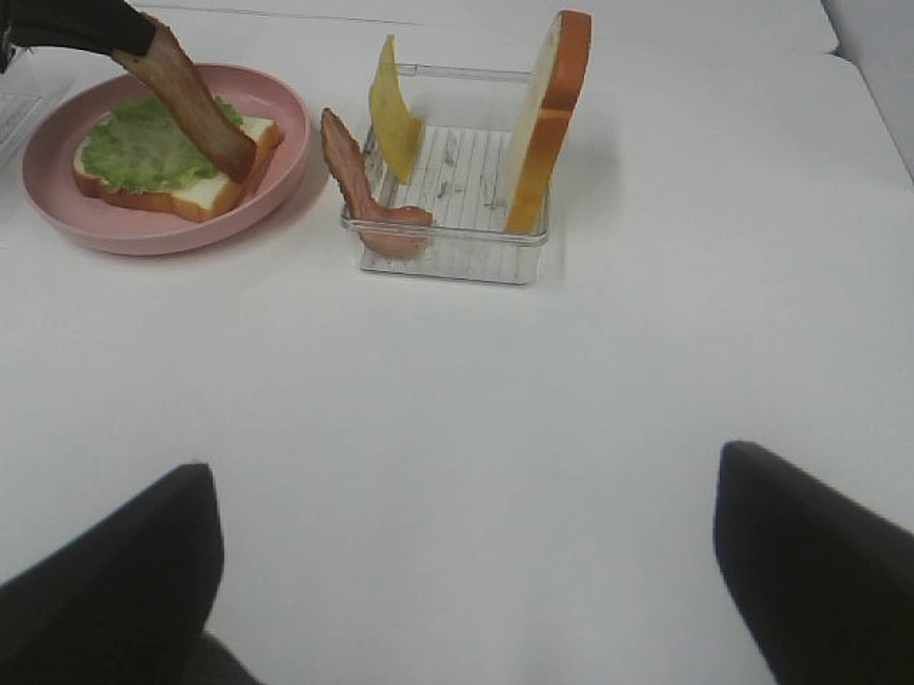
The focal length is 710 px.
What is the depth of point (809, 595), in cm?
9.4
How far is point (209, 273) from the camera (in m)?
0.483
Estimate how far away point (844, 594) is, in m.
0.086
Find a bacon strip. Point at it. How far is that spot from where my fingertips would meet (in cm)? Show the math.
Where the fingertips would meet: at (458, 501), depth: about 12.0 cm
Bacon strip: at (166, 70), depth: about 45.0 cm
Forward = object depth - fingertip depth = 45.0 - 12.0 = 33.0 cm
Right of the fingertips: about -18.2 cm
Down from the fingertips: about -18.5 cm
Distance = sqrt(forward^2 + right^2 + down^2) = sqrt(33.0^2 + (-18.2)^2 + (-18.5)^2) = 42.0 cm
